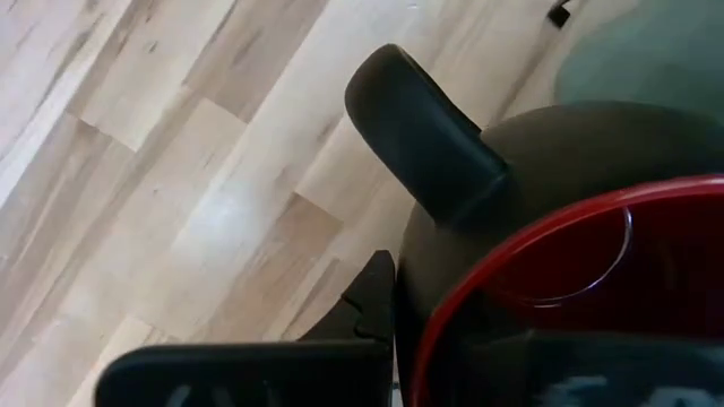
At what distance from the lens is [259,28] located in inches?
8.46

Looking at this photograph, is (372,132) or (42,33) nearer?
(372,132)

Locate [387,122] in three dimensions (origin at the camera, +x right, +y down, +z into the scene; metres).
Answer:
(0.005, -0.018, 0.081)

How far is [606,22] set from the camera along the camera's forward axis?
246mm

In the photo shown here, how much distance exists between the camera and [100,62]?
205mm

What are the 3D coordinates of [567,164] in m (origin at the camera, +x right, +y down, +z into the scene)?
(0.040, -0.008, 0.073)

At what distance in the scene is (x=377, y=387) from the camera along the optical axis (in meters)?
0.037

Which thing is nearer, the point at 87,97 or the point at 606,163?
the point at 606,163

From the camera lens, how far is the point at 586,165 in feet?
0.230

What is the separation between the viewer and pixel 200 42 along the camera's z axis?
0.211 metres

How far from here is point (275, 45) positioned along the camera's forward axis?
0.217 m

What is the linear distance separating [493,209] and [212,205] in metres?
0.191

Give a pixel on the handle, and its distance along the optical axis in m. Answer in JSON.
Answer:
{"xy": [424, 129], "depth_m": 0.080}

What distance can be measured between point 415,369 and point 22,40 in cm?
26.4

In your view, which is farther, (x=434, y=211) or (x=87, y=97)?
(x=87, y=97)

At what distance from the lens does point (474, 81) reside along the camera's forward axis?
238 millimetres

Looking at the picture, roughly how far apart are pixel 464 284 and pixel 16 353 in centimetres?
28.2
